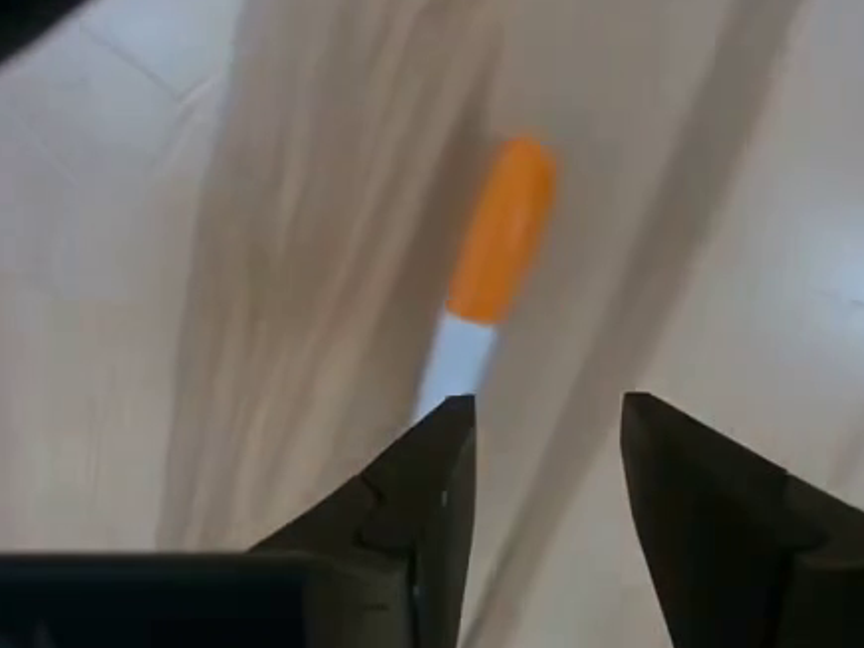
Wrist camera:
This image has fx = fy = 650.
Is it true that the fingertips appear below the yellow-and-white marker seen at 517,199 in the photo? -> Yes.
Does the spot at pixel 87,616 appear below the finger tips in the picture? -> Yes.
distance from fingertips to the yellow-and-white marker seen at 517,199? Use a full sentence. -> The yellow-and-white marker seen at 517,199 sits 0.05 m from the gripper's fingertips.
